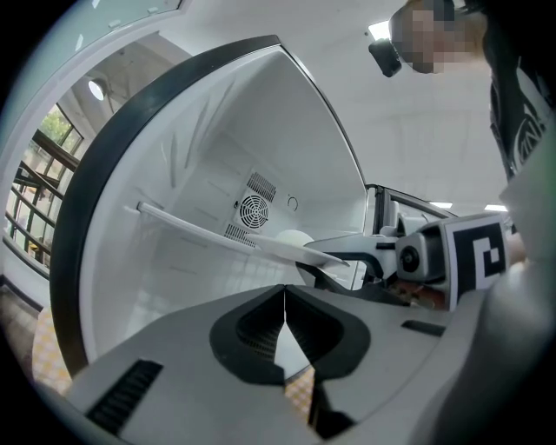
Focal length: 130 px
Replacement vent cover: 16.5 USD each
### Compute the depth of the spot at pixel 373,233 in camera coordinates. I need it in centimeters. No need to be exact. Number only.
28

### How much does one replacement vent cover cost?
One replacement vent cover costs 16.5 USD.

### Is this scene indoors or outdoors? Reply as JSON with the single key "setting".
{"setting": "indoors"}

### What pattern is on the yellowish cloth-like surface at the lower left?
It has a yellow and white checked pattern.

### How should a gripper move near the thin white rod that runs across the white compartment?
Move slowly and steer around the rod so that the gripper doesn't knock or bend it.

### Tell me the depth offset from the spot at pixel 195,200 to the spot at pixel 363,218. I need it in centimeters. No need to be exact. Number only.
7

